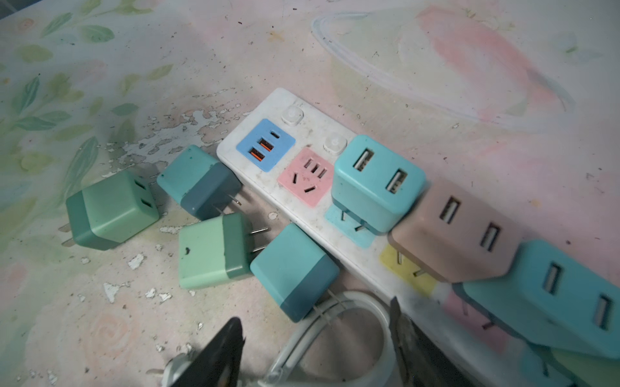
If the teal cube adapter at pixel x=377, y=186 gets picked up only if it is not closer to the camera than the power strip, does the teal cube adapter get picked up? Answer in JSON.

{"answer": "no"}

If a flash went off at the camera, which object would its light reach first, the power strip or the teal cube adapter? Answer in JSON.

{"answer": "the teal cube adapter"}

